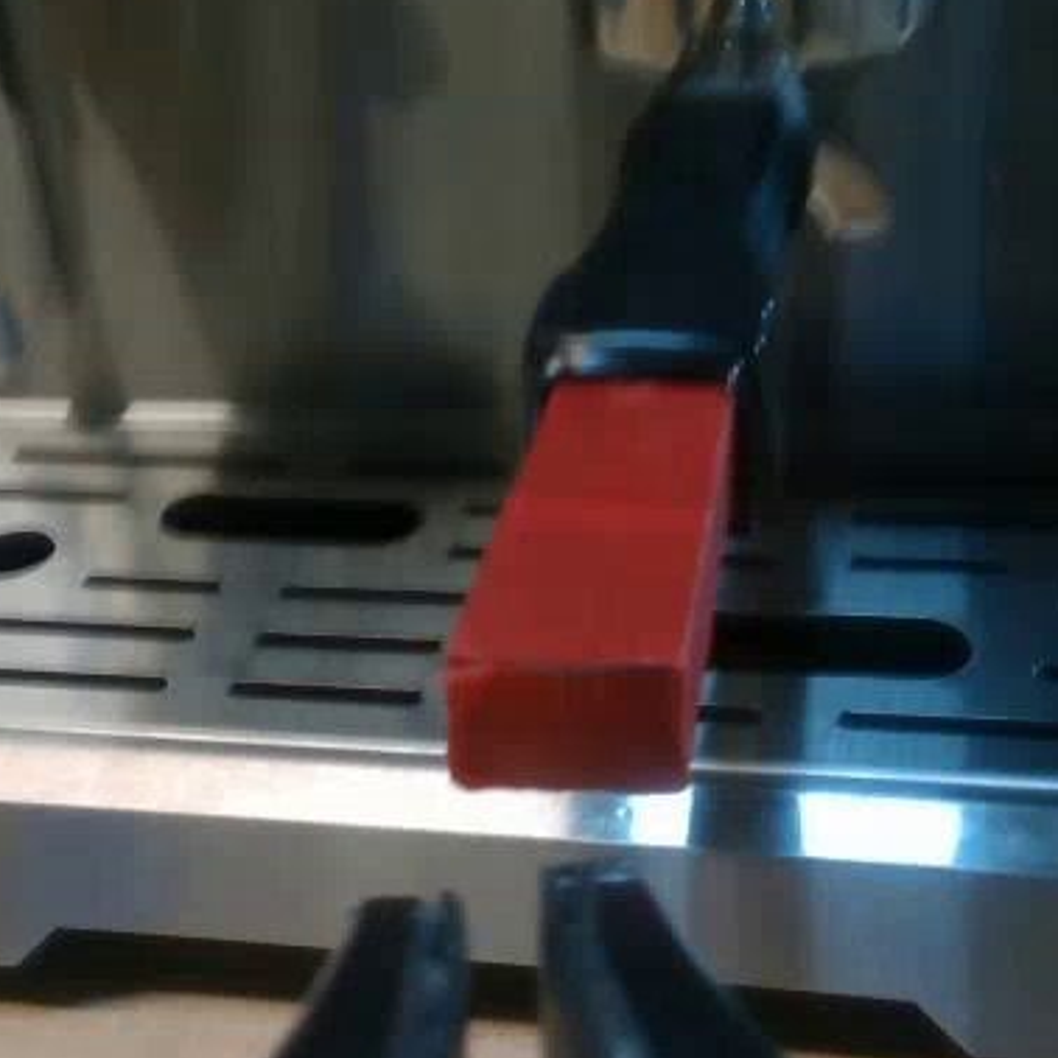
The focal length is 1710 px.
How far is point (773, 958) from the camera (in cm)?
28.1
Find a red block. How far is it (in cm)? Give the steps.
Position in the image: (575, 664)
Edge pixels: (479, 568), (712, 603)
Span in the image = sqrt((712 - 479)^2 + (603 - 568)^2) = 236 px
Physical span: about 2.1 cm
Distance from the camera = focal length * physical span / span in the image = 1710 * 2.1 / 236 = 15.2 cm
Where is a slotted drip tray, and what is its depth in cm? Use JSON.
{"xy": [146, 586], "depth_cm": 34.4}
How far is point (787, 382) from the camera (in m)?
0.361
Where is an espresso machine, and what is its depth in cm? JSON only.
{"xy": [96, 678], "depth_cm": 32.1}
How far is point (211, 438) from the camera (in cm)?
39.2
